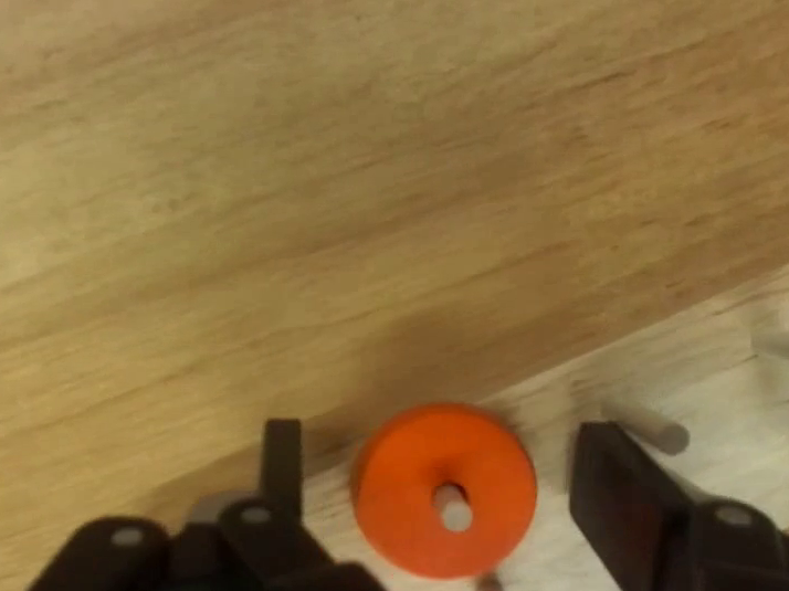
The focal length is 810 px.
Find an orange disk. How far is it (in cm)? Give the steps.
Location: (398, 498)
Endpoints: (351, 491), (536, 491)
Apparent size = 536 - 351 = 185 px
Real size ≈ 3.6 cm
Depth = focal length · real size / apparent size = 810 · 3.6 / 185 = 15.8 cm
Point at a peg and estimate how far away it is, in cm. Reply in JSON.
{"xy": [452, 513], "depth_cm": 15.4}
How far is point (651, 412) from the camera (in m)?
0.17
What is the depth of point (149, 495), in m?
0.19
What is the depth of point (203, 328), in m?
0.18
